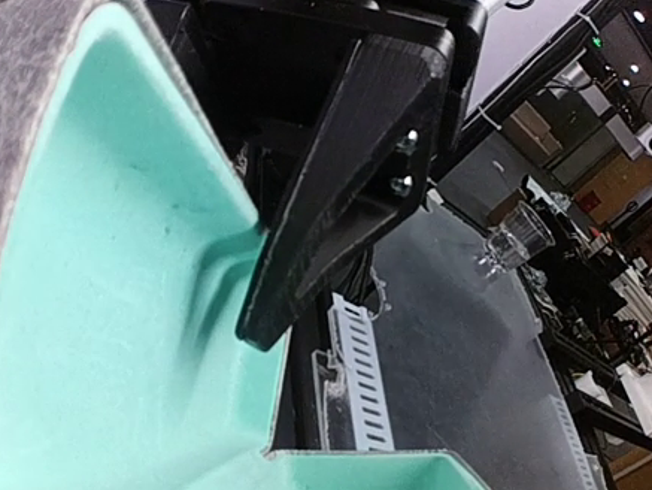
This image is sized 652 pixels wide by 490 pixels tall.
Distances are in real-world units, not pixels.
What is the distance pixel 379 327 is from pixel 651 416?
2.160 feet

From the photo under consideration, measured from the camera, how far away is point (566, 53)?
62.2 cm

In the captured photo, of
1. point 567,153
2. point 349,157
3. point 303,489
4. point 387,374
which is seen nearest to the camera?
point 349,157

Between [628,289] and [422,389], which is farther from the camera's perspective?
[628,289]

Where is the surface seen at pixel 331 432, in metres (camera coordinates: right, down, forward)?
(0.003, 0.122, 0.319)

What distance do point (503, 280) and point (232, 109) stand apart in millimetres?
690

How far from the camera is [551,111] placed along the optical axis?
13.829 feet

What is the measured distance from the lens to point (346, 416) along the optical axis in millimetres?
338

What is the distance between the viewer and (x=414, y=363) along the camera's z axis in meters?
0.441

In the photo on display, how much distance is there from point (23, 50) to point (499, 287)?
2.456 feet

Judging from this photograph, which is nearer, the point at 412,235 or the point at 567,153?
the point at 412,235

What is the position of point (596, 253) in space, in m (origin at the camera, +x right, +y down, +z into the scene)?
(2.092, 0.052, 3.600)

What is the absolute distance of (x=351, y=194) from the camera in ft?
0.384

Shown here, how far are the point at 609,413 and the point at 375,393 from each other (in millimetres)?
514

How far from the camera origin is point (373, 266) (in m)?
0.508

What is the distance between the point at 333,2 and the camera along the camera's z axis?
0.127 metres

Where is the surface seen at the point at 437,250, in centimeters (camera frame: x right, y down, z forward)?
(14.5, 0.6, 65.7)

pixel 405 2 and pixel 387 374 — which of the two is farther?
pixel 387 374

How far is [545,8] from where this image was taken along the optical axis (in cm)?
59.5

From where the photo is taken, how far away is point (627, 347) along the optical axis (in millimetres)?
3127

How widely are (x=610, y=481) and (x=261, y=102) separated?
679mm

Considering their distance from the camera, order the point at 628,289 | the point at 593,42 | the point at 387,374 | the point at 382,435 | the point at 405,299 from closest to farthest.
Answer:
the point at 382,435
the point at 387,374
the point at 405,299
the point at 593,42
the point at 628,289

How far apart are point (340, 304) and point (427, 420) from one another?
12.1cm
